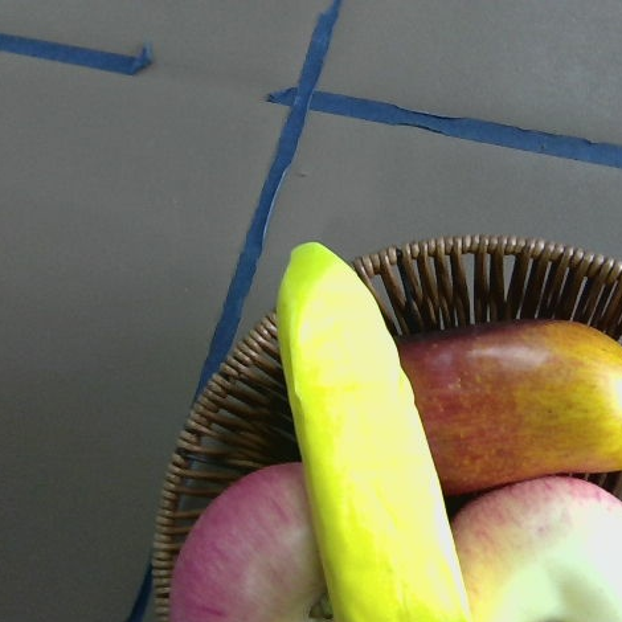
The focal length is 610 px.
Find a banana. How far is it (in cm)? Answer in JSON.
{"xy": [381, 528], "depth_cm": 15.4}
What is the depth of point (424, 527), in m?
0.155
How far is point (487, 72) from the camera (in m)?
0.281
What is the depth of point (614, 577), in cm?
16.9
